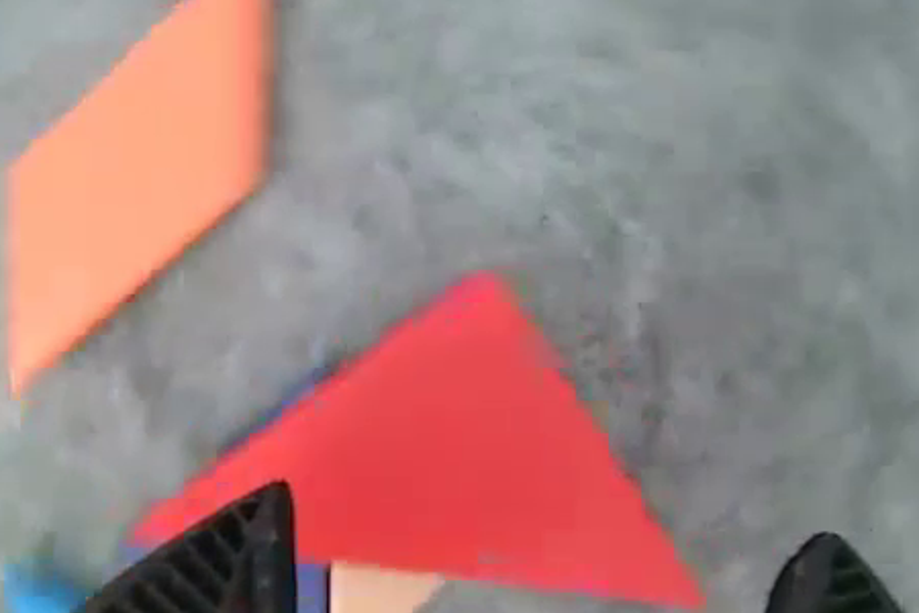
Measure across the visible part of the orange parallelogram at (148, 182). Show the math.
Actual span ≈ 2.6 cm
Opposite edges: (76, 105), (199, 237)
Span in the image = sqrt((199 - 76)^2 + (237 - 105)^2) = 180 px
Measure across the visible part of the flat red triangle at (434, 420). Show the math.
Actual span ≈ 4.7 cm
Opposite edges: (417, 573), (450, 289)
Span in the image = sqrt((450 - 417)^2 + (573 - 289)^2) = 286 px
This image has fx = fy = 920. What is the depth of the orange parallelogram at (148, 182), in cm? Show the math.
Distance = focal length * actual span / span in the image = 920 * 2.6 / 180 = 13.3 cm
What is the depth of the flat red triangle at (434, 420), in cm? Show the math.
Distance = focal length * actual span / span in the image = 920 * 4.7 / 286 = 15.1 cm
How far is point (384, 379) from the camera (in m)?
0.149
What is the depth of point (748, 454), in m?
0.163
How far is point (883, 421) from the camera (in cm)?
16.4
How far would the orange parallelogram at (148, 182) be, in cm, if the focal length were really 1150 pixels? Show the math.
Distance = focal length * actual span / span in the image = 1150 * 2.6 / 180 = 16.6 cm
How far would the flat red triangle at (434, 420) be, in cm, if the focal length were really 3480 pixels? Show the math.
Distance = focal length * actual span / span in the image = 3480 * 4.7 / 286 = 57.2 cm
